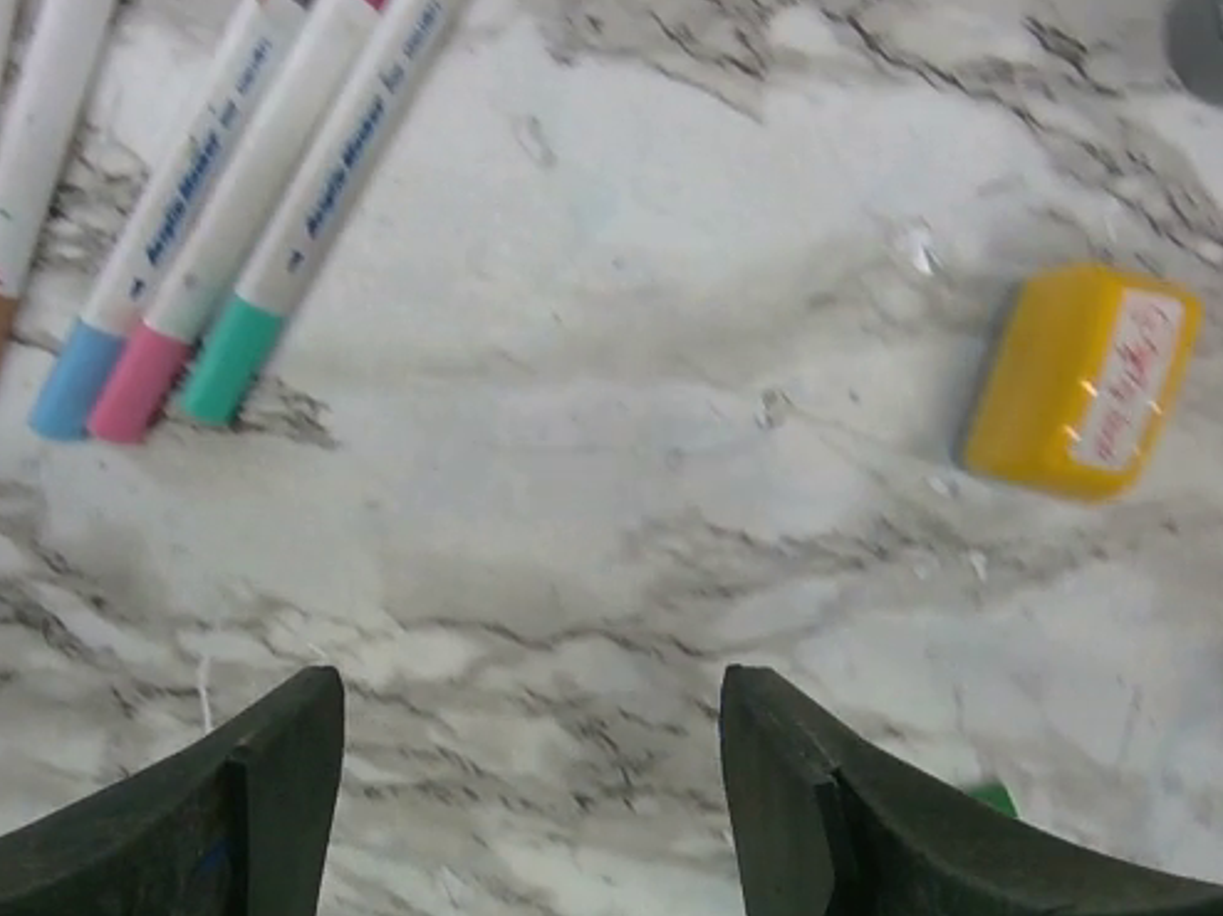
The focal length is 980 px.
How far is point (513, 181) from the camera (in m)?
0.216
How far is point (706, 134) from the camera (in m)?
0.209
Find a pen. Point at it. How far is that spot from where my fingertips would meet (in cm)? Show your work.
Where the fingertips would meet: at (531, 683), depth ≈ 14.9 cm
Pen: at (271, 8), depth ≈ 20.7 cm
Forward = object depth - fingertip depth = 20.7 - 14.9 = 5.8 cm
Right of the fingertips ≈ -5.9 cm
Down from the fingertips ≈ -13.7 cm
Total distance = √(forward² + right² + down²) = √(5.8² + (-5.9)² + (-13.7)²) = 16.0 cm
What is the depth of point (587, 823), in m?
0.244
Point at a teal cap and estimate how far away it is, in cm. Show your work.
Location: (243, 335)
Edges: (201, 423), (258, 307)
Size in pixels = √((258 - 201)² + (423 - 307)²) = 129 px
True size ≈ 3.1 cm
Distance = focal length · true size / size in pixels = 980 · 3.1 / 129 = 23.6 cm
